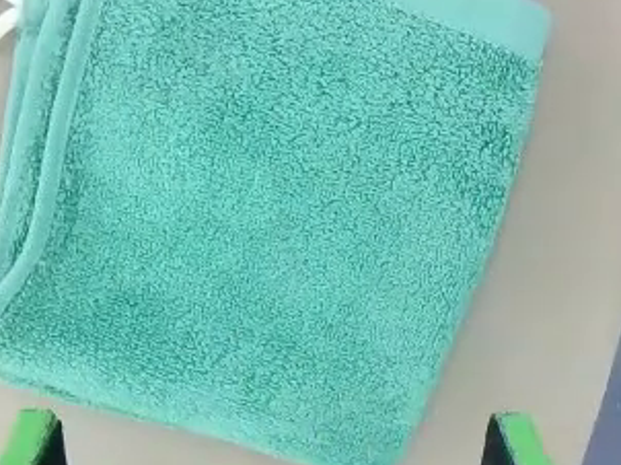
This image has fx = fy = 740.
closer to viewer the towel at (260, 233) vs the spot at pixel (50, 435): the spot at pixel (50, 435)
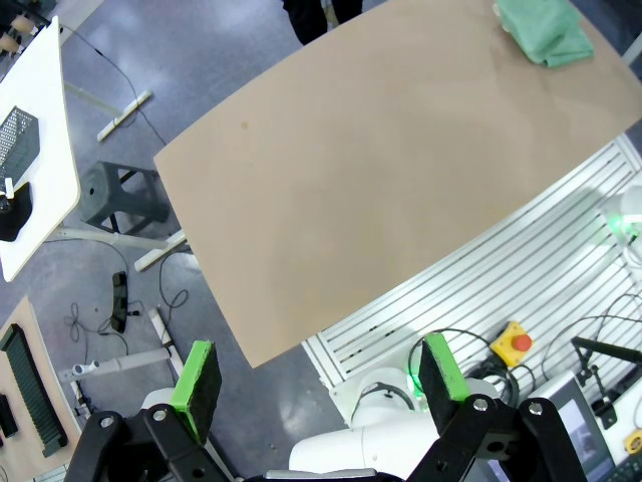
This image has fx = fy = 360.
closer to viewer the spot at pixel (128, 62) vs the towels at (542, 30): the towels at (542, 30)
